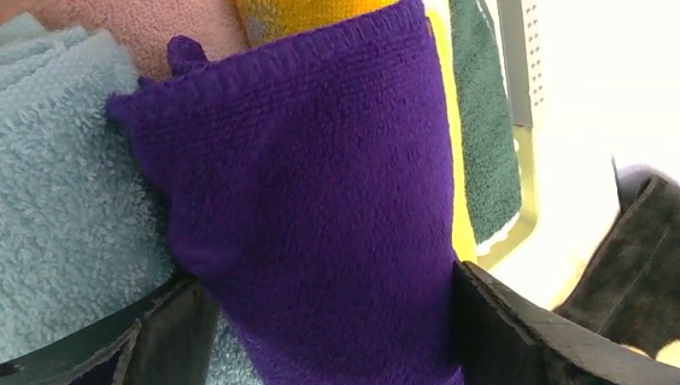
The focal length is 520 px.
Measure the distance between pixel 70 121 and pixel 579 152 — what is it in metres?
0.430

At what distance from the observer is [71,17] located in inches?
5.46

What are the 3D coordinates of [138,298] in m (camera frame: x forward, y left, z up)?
(0.116, 0.046, -0.024)

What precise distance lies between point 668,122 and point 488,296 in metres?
0.458

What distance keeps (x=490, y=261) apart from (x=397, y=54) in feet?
0.607

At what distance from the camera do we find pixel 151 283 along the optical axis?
11.7 centimetres

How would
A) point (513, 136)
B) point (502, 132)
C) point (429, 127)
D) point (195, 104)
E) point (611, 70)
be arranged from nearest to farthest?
point (195, 104) → point (429, 127) → point (502, 132) → point (513, 136) → point (611, 70)

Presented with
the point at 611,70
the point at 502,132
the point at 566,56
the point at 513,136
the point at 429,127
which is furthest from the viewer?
the point at 611,70

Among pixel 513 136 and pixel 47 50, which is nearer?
pixel 47 50

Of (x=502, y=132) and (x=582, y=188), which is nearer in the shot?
(x=502, y=132)

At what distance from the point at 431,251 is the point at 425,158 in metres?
0.022

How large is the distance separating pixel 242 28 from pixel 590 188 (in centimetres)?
40.5

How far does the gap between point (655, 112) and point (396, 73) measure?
18.38 inches

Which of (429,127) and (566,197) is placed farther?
(566,197)

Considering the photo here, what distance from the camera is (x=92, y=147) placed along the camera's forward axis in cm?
10.4

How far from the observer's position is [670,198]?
50.5cm

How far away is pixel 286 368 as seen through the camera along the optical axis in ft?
0.403

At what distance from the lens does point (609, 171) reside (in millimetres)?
487

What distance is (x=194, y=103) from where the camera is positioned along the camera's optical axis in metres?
0.094

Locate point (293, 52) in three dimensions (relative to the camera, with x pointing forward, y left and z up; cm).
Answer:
(9.7, 0.9, 2.6)

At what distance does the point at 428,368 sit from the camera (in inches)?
5.02

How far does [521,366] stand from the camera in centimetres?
9.4

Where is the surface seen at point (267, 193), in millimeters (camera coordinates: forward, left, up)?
(104, 15, 0)
